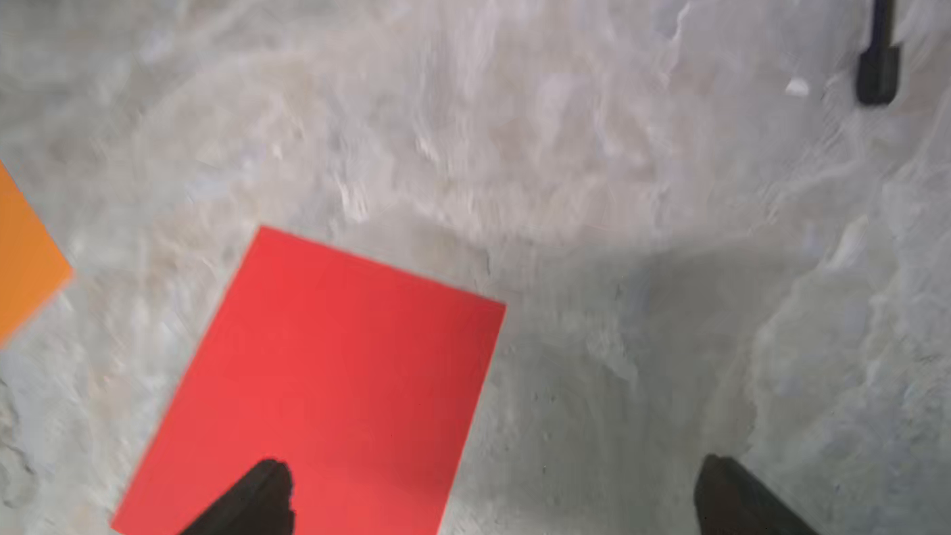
Tell me whether the red paper near (335, 374) is left or right of the end effector.
A: left
B: right

A

Forward gap along the gripper's axis between gripper tips and the red paper near (335, 374)?
A: 45 millimetres
B: 81 millimetres
C: 146 millimetres

B

